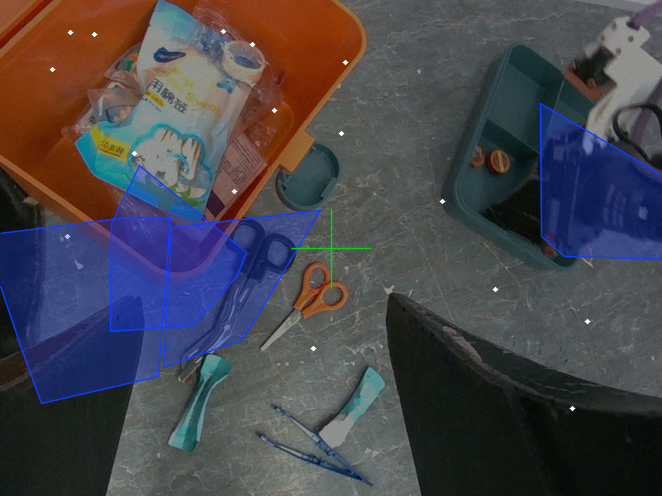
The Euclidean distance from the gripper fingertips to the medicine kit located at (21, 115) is 236 mm.
